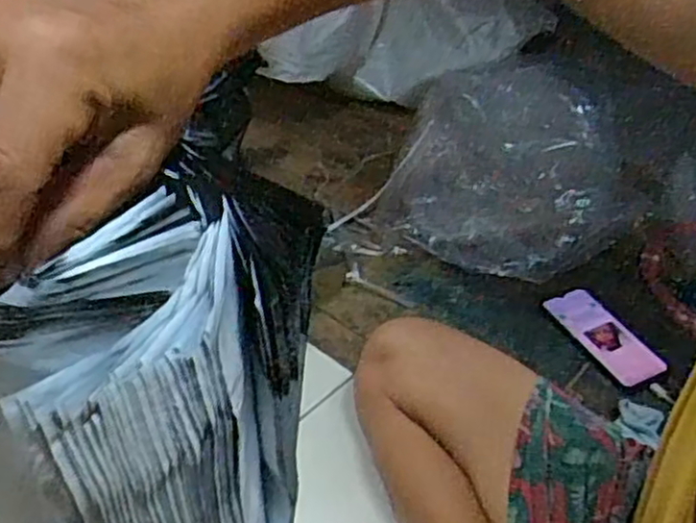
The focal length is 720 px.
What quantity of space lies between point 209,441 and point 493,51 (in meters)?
1.060

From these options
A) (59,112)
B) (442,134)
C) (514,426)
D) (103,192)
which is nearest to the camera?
(59,112)

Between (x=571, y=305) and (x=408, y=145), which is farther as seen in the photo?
(x=408, y=145)

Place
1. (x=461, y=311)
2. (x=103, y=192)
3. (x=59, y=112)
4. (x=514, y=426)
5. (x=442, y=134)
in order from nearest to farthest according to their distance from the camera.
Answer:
1. (x=59, y=112)
2. (x=103, y=192)
3. (x=514, y=426)
4. (x=461, y=311)
5. (x=442, y=134)

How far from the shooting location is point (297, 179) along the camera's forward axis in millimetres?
1116

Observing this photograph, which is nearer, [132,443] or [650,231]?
[132,443]

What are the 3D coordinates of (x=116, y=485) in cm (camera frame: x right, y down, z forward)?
(-7.1, 6.8, 22.0)

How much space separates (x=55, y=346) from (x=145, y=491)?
59 mm

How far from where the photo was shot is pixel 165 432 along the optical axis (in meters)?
0.218

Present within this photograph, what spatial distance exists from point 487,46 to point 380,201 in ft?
1.171

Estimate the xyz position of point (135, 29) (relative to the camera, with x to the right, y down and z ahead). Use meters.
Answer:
(-0.069, -0.075, 0.235)

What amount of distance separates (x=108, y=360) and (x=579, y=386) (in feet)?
2.384

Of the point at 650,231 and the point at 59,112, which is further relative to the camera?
the point at 650,231

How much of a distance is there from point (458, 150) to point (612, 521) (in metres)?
0.581

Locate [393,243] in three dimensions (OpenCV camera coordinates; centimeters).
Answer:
(6.2, -2.4, 98.9)

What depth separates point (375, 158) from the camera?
116.9 centimetres

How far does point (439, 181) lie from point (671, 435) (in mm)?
676

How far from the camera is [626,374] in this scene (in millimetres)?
854

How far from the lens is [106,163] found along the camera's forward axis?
9.31 inches

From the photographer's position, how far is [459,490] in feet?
2.023

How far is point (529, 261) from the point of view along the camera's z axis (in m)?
0.972

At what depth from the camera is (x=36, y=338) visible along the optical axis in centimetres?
20.2

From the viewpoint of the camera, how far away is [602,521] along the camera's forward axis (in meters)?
0.563
